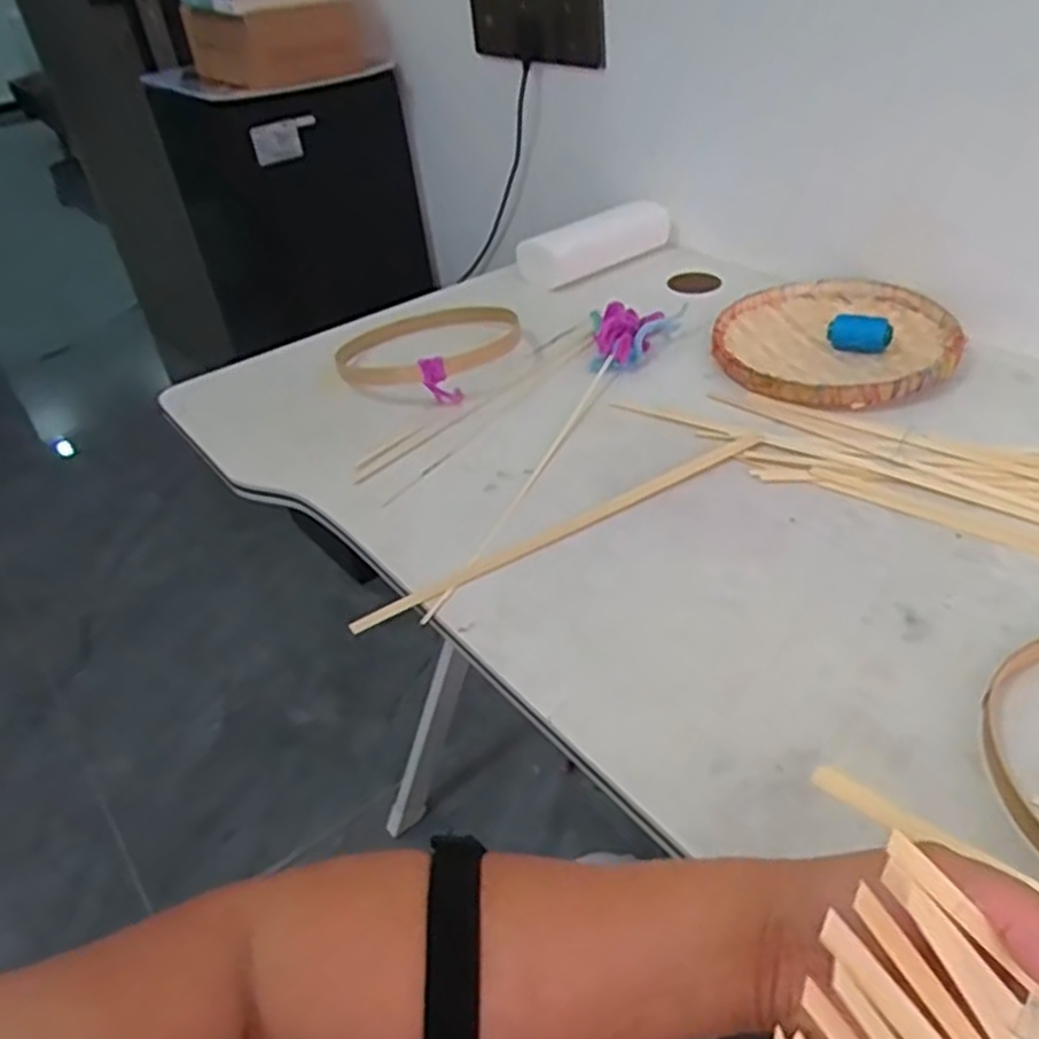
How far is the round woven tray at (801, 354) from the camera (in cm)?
75.7
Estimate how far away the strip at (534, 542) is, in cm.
58.5
